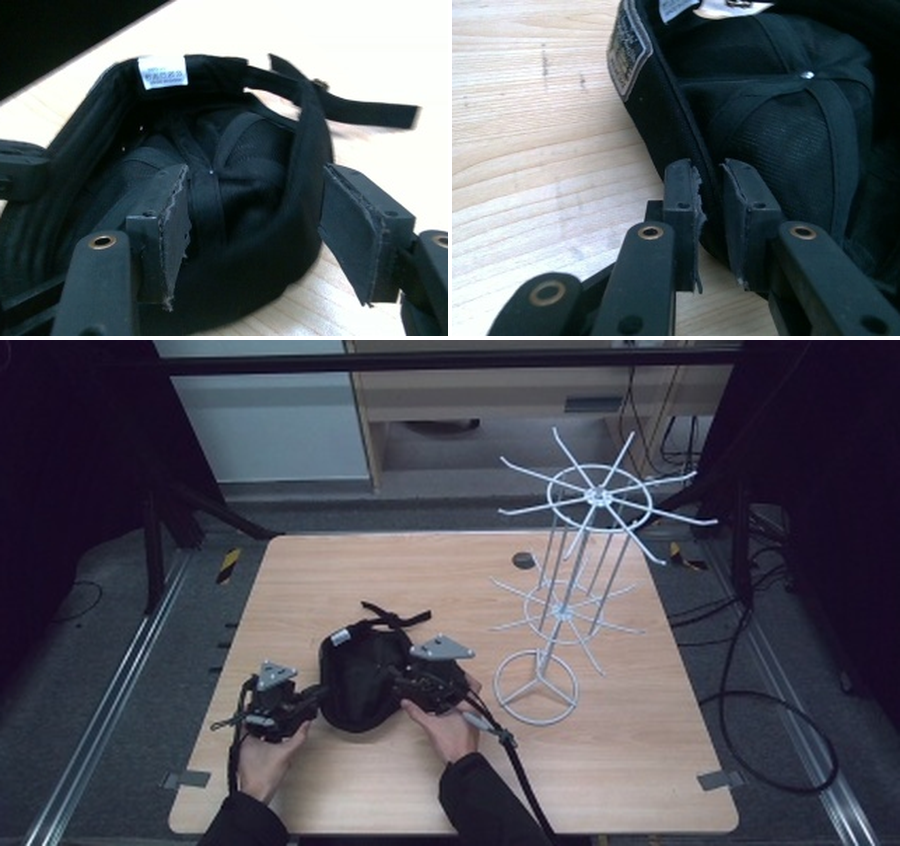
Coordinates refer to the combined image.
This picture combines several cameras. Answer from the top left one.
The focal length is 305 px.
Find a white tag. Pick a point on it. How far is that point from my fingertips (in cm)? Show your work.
Where the fingertips would meet: pixel (254, 191), depth ≈ 11.2 cm
White tag: pixel (162, 70), depth ≈ 20.1 cm
Ahead = object depth − fingertip depth = 20.1 − 11.2 = 8.9 cm
Right of the fingertips ≈ -5.3 cm
Down from the fingertips ≈ -7.3 cm
Distance = √(ahead² + right² + down²) = √(8.9² + (-5.3)² + (-7.3)²) = 12.7 cm
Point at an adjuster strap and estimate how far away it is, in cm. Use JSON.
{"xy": [354, 105], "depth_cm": 21.2}
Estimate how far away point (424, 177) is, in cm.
18.1
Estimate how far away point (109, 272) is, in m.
0.058
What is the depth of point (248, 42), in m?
0.321
